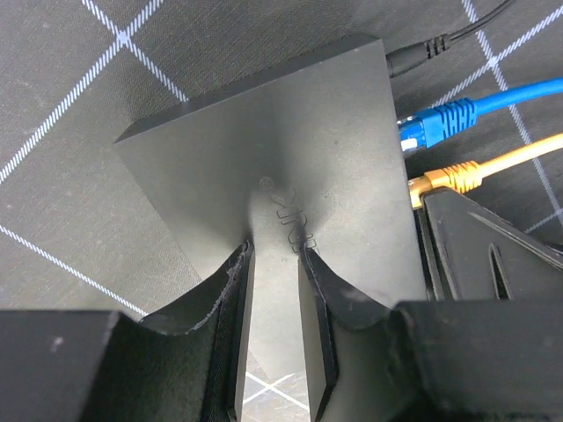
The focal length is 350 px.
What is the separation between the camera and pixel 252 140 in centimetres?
12.6

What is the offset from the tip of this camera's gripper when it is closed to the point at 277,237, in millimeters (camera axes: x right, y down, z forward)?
(1, -7, 1)

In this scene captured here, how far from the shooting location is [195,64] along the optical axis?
0.135m

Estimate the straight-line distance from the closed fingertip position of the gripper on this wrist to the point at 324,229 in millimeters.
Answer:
24

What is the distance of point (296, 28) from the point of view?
13.2cm

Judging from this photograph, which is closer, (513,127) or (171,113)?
(171,113)

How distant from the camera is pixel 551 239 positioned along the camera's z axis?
0.668ft

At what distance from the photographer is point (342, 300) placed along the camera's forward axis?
87 mm

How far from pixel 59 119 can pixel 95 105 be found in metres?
0.016

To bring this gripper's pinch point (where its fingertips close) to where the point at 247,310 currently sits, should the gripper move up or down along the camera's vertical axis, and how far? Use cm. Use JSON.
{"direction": "down", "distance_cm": 1.9}

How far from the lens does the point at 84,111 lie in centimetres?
13.9

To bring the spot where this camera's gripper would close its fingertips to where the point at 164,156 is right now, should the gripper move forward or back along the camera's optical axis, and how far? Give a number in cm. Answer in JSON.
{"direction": "back", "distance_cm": 2.2}

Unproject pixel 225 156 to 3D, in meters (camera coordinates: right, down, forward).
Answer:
(-0.021, -0.021, 0.129)

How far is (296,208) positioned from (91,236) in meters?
0.104

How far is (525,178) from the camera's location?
0.588 feet

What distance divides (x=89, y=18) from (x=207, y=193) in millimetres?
75

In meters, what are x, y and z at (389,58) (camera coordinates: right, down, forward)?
(0.043, -0.063, 0.139)

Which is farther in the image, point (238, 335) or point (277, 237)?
point (277, 237)

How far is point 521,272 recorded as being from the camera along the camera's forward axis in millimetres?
148

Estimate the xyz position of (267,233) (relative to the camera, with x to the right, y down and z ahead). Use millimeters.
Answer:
(-6, 9, 149)

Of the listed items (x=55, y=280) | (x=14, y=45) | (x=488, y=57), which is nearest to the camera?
(x=14, y=45)

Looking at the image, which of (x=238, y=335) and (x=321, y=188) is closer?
(x=238, y=335)

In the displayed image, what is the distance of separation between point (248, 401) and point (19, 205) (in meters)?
0.200

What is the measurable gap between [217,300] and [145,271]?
11.2 centimetres

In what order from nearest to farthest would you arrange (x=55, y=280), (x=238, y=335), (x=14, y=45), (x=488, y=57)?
(x=238, y=335) < (x=14, y=45) < (x=488, y=57) < (x=55, y=280)

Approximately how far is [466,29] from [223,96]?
102mm

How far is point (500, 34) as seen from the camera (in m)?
0.141
